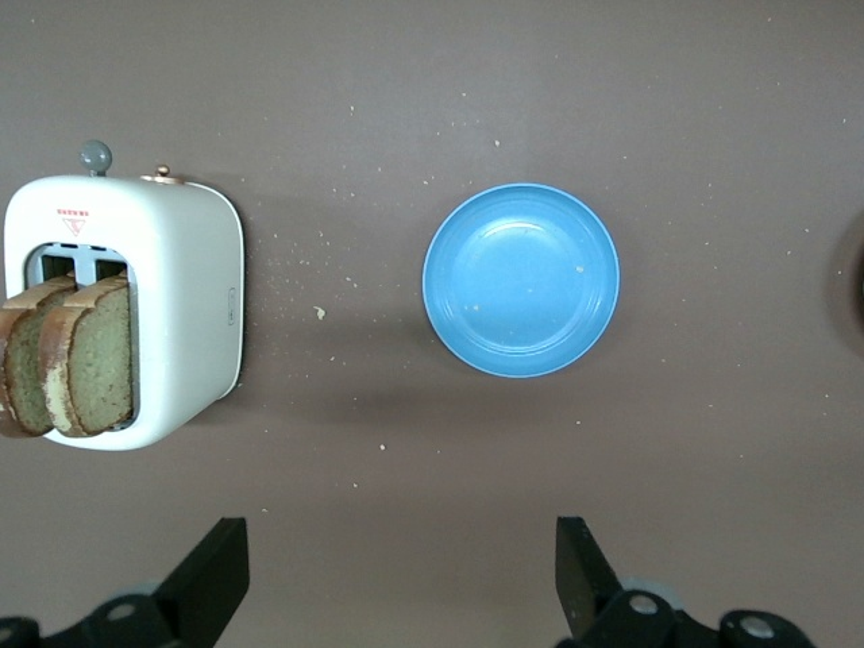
(1) Answer farther or closer: relative to the camera, which way must the blue plate at pixel <520, 270> move to reach the tan bread slice at pixel <85, 343>?
Solution: Closer
(2) Starting from the tan bread slice at pixel <85, 343>, which way in the image do you go to reach the toaster at pixel <164, 228>: up or down?
Solution: Up
(3) Left or right: which way does the toaster at pixel <164, 228> travel to reach the blue plate at pixel <520, 270> in this shot?
Solution: Right
